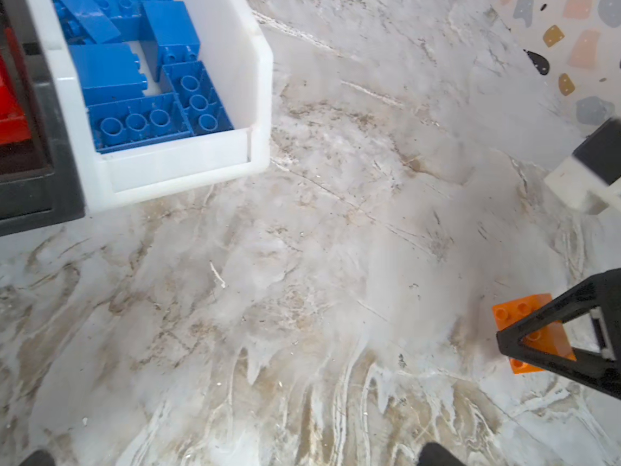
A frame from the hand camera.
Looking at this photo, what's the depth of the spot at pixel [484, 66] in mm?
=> 481 mm
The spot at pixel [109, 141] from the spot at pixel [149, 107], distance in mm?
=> 39 mm
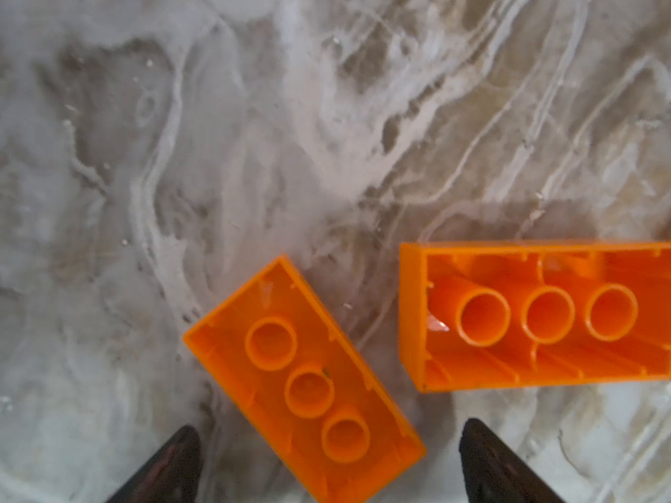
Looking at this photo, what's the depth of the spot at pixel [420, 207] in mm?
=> 93 mm
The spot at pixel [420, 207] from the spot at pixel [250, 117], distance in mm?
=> 53 mm
